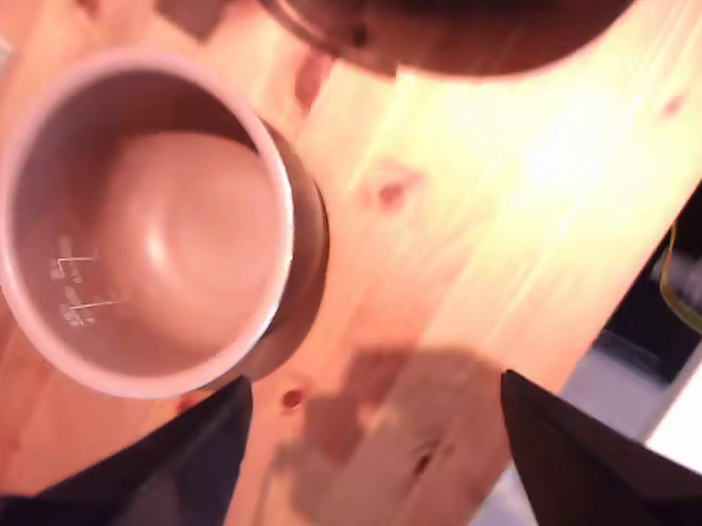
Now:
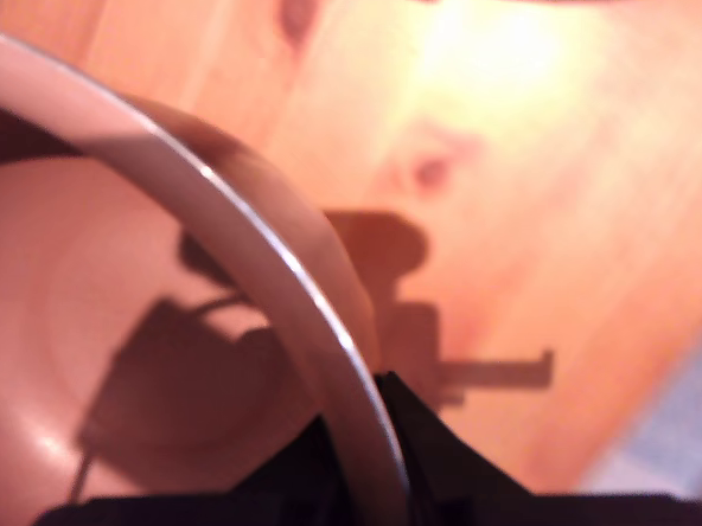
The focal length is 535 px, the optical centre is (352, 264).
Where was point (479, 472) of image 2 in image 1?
on the gripper
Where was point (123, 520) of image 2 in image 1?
on the gripper
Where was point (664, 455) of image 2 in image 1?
hidden
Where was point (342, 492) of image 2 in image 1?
on the gripper
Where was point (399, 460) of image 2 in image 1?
on the gripper
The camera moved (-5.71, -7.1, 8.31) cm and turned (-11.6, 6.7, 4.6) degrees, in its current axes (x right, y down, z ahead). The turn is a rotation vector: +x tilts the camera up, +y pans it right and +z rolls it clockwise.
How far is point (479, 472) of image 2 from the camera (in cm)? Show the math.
In image 1: it moves with the camera, so can't triangulate
Estimated depth: about 8.4 cm
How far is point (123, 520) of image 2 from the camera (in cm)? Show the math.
In image 1: it moves with the camera, so can't triangulate
Estimated depth: about 5.5 cm
